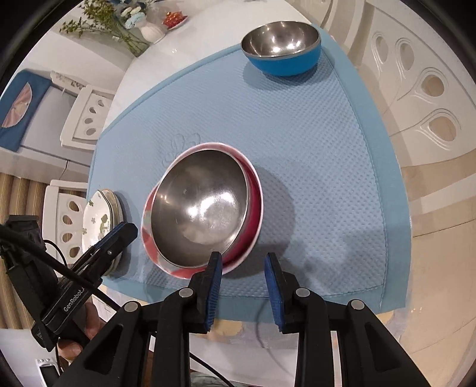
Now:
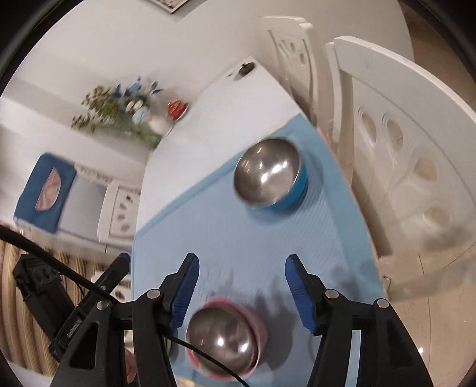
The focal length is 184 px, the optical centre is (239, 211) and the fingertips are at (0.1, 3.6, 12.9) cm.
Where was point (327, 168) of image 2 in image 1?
[339, 60]
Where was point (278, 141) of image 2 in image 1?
[294, 23]
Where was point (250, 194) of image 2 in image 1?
[257, 54]
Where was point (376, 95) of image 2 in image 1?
[395, 23]
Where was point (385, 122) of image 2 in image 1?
[398, 45]
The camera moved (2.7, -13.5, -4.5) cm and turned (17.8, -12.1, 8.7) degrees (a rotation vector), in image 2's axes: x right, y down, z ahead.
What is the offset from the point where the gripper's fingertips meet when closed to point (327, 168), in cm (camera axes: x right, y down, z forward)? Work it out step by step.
Match in image 1: (339, 60)
Lens distortion: too large to triangulate
Estimated depth ≈ 26.2 cm
Right of the camera ≈ 13.9 cm
Down from the camera ≈ -6.8 cm
Offset = (right, down, depth) − fingertips = (13.9, -6.8, 26.2) − (0.1, 3.6, 12.9) = (13.8, -10.4, 13.3) cm
Is that point where the fingertips would close? no
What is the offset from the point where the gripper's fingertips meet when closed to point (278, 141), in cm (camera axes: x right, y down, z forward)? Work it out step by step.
Match in image 1: (294, 23)
Lens distortion: too large to triangulate
Estimated depth ≈ 27.0 cm
Right of the camera ≈ 6.1 cm
Down from the camera ≈ -11.0 cm
Offset = (right, down, depth) − fingertips = (6.1, -11.0, 27.0) − (0.1, 3.6, 12.9) = (6.0, -14.6, 14.1) cm
Is that point where the fingertips would close? no
